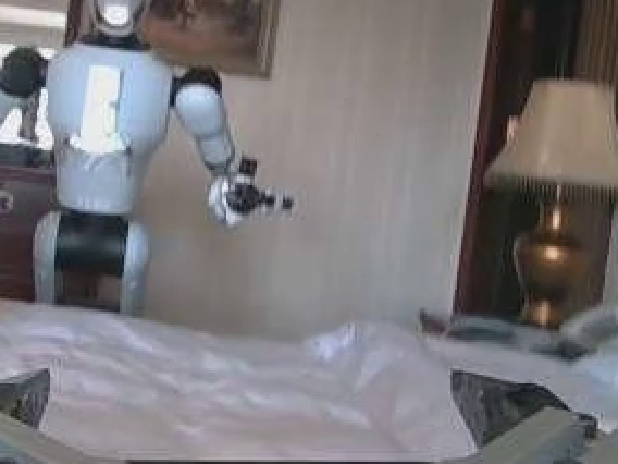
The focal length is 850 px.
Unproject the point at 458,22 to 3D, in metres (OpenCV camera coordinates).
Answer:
(0.653, -0.928, 3.834)

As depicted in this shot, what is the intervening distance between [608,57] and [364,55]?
1195 mm

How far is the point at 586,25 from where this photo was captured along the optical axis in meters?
2.977

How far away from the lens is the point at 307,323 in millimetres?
3816

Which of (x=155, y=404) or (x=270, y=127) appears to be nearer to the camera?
(x=155, y=404)

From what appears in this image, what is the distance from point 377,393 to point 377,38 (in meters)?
2.671

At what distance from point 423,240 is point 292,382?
2.509 meters

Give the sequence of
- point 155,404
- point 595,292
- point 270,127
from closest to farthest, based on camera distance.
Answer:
1. point 155,404
2. point 595,292
3. point 270,127

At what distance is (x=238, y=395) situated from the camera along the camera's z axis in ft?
4.177

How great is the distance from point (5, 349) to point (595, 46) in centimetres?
227.8

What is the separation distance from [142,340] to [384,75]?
8.133 feet

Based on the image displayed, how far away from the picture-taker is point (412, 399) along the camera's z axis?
47.55 inches

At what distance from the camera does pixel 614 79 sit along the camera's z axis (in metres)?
2.784

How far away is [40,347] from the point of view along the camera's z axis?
1.380 metres

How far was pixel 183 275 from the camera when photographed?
12.094ft

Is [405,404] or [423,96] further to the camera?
[423,96]

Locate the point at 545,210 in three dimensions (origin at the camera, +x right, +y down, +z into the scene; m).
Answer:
(0.691, -0.067, 2.614)

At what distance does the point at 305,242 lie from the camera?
12.381ft

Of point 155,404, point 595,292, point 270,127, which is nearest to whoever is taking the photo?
point 155,404

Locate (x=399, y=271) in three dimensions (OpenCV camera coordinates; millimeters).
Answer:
(390, 170, 3856)

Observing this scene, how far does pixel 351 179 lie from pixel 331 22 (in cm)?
69.1

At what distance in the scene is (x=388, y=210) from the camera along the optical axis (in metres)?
3.831

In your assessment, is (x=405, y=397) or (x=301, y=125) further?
(x=301, y=125)
